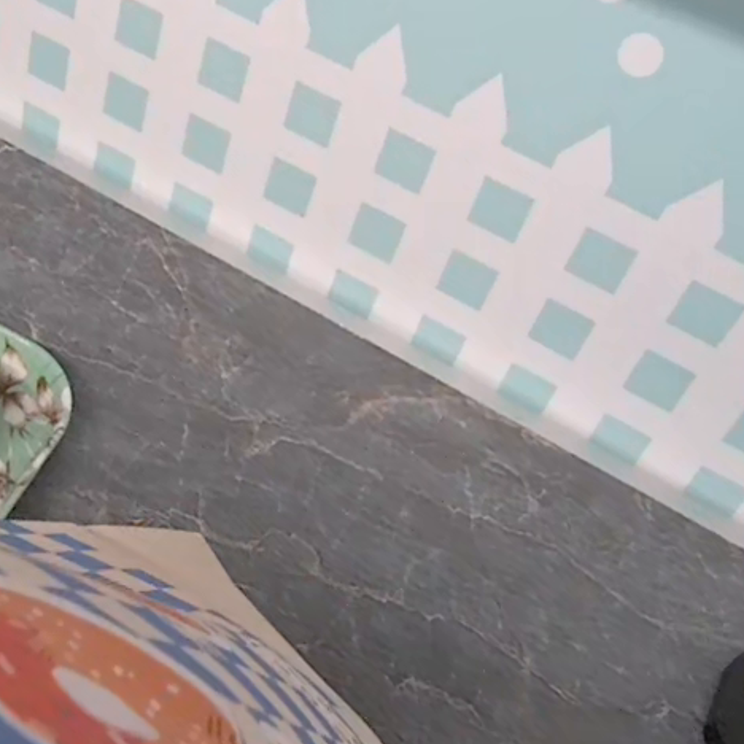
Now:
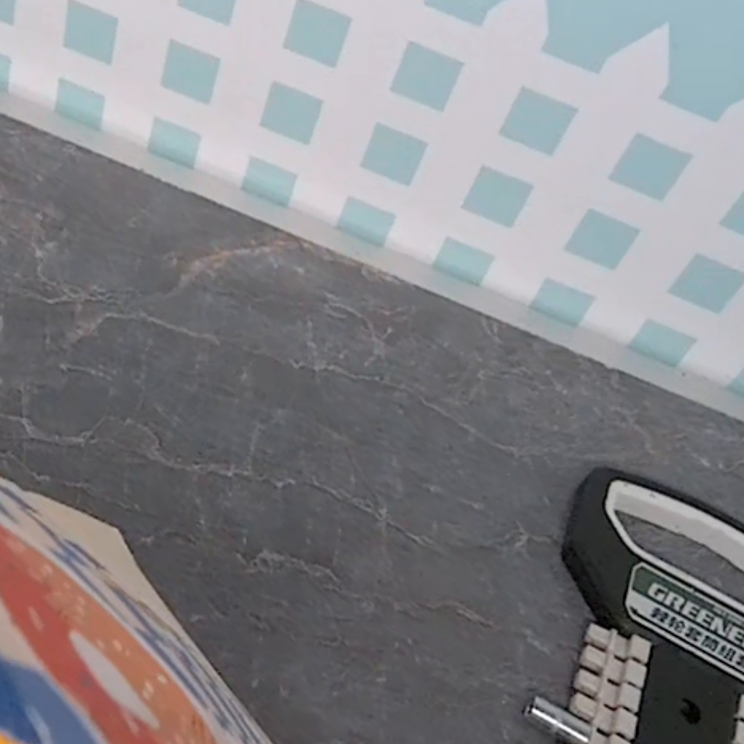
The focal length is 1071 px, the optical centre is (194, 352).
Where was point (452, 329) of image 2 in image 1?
[605, 500]
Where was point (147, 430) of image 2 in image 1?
[310, 547]
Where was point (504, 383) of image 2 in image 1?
[654, 559]
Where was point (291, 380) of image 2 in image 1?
[447, 523]
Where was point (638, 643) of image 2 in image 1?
out of view
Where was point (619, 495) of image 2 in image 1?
out of view
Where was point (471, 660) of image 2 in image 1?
out of view
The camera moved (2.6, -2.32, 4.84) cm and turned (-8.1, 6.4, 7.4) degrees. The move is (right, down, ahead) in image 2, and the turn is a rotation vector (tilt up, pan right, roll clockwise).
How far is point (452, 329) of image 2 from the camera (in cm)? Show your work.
In image 1: (605, 500)
Lens distortion: small, but non-square pixels can throw off triangulation
Depth by eye ≈ 56.8 cm
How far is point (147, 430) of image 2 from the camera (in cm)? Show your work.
In image 1: (310, 547)
Lens distortion: small, but non-square pixels can throw off triangulation
Depth by eye ≈ 49.6 cm
